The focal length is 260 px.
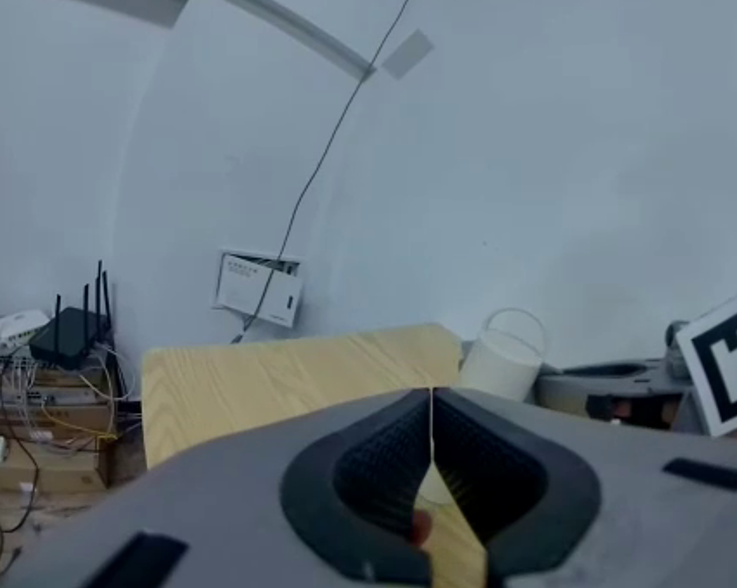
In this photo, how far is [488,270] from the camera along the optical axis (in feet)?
1.857

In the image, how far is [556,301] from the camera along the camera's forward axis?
0.449m

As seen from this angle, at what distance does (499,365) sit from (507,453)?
125 mm

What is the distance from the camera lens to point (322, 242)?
101.8 centimetres

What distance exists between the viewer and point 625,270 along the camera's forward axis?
33.9 centimetres

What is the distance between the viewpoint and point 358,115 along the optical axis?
0.863m

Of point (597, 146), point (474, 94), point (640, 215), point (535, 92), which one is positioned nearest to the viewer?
point (640, 215)

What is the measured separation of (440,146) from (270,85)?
58.2 centimetres

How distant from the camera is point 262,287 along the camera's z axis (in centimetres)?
91.8

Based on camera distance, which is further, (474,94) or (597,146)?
(474,94)

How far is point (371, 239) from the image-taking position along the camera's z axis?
0.879 m

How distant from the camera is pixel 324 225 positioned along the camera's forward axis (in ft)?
3.278

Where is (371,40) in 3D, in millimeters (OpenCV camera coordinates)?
(-39, -900, 690)

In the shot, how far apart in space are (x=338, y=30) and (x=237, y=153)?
53.0 centimetres

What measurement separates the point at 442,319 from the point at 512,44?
32.39 inches

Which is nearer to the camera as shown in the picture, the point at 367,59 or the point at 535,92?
the point at 535,92

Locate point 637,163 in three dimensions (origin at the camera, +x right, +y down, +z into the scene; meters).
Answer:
(0.508, -0.241, 0.293)

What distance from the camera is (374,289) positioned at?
2.847 feet

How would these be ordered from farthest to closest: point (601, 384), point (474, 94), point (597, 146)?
point (474, 94) → point (597, 146) → point (601, 384)

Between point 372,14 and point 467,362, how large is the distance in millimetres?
1134

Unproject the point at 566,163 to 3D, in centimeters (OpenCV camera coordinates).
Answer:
(41.4, -27.4, 40.6)

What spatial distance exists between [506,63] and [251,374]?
90.8 cm

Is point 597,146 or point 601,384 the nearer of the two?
point 601,384
